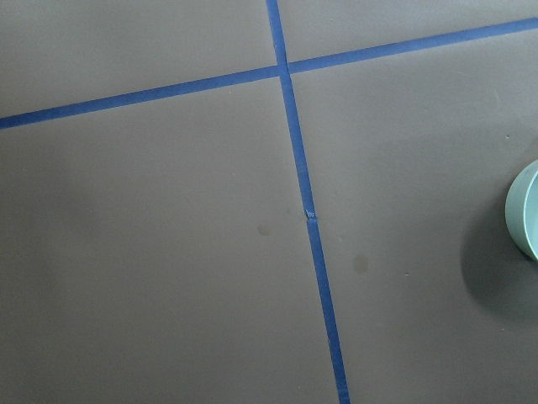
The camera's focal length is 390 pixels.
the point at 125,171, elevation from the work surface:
0.0 centimeters
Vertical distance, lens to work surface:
35.1 centimeters
